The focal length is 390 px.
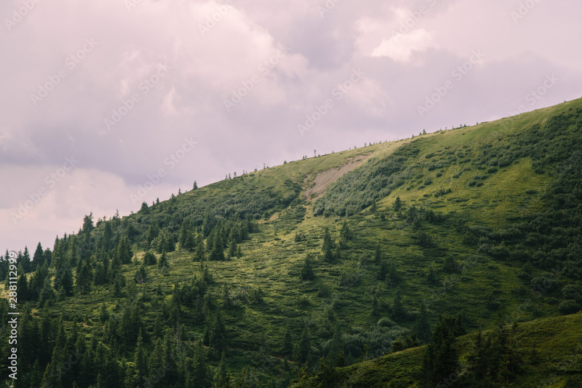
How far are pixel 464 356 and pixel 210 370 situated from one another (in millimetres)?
44367

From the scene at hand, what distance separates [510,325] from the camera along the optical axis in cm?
5600

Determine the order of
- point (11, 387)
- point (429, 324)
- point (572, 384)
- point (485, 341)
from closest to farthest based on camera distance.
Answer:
point (572, 384), point (485, 341), point (11, 387), point (429, 324)

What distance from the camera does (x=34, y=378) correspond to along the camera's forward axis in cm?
6259

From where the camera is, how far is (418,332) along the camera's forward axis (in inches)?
3088

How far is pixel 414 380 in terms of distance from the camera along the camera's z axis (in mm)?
46375

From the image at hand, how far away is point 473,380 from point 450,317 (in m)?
12.2

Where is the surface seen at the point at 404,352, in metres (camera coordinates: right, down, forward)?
(15.54, 21.63, 53.75)

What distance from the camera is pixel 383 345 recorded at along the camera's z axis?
250ft

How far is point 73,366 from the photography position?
2672 inches

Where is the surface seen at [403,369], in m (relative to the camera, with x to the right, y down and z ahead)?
(14.09, 21.99, 49.22)

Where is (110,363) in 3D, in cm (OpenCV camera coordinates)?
(-3064, 2891, 6694)

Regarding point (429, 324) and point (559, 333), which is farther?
point (429, 324)

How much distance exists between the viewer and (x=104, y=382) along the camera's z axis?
6544 cm

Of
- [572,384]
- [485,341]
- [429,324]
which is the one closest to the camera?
[572,384]

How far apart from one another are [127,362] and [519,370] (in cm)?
6456

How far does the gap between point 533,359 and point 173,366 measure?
5669 cm

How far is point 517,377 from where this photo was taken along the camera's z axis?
41.5m

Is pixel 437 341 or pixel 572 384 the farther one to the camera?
pixel 437 341

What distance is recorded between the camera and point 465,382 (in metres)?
43.3

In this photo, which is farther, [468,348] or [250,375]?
[250,375]

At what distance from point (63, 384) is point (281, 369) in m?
37.4

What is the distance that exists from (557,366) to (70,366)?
7128 cm
